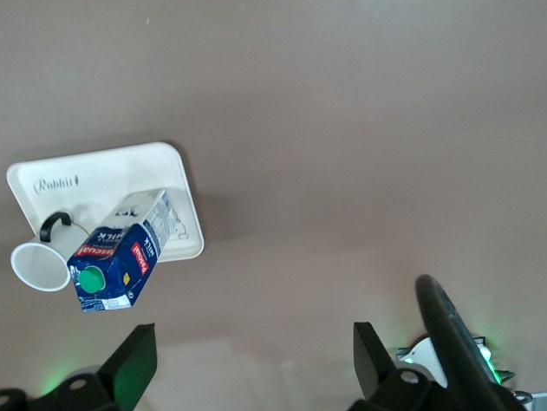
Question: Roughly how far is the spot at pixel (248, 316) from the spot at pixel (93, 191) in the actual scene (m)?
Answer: 0.383

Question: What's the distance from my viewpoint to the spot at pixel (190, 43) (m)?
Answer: 0.480

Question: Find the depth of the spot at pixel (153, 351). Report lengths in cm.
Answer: 14.7

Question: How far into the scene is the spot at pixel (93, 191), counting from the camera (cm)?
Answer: 58.6

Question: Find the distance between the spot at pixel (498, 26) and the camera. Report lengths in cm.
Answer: 45.2

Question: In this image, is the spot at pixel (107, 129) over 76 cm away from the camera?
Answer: no

